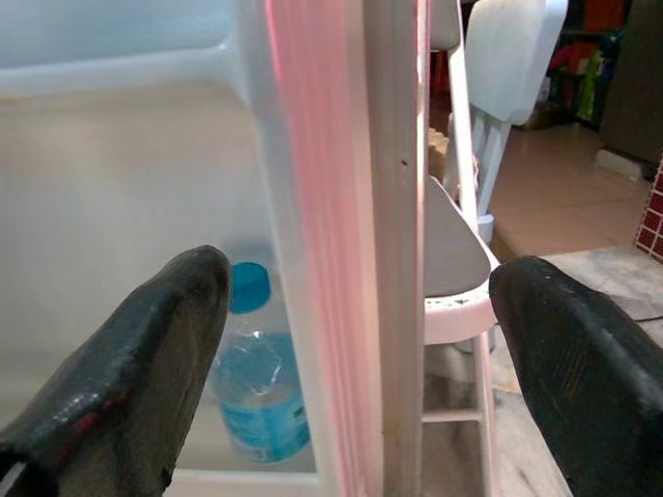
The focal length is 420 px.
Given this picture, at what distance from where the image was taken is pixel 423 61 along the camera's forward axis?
0.643 ft

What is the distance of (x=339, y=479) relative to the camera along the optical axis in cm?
23.1

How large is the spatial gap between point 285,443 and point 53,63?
21.4 cm

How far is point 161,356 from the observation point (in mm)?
64

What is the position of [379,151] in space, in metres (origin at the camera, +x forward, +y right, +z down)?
(0.202, 0.023, -0.045)

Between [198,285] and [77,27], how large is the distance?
0.091 metres

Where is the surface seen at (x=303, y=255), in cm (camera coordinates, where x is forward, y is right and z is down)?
(15.8, -1.1, 0.4)

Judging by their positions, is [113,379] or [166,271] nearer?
[113,379]

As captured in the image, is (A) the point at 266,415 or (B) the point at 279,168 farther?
(A) the point at 266,415

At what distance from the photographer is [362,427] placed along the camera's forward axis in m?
0.248

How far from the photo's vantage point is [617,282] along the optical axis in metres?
0.976

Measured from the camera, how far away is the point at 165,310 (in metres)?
0.068

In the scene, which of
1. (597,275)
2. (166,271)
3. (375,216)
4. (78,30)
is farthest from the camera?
(597,275)

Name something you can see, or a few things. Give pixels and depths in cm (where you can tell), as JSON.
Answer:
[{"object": "white plastic chair", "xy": [497, 62]}, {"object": "bottle", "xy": [254, 384], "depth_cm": 22.5}]

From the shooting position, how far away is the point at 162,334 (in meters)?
0.065

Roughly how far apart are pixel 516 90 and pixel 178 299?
764 millimetres

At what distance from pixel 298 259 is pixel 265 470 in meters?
0.158

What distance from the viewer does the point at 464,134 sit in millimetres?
642
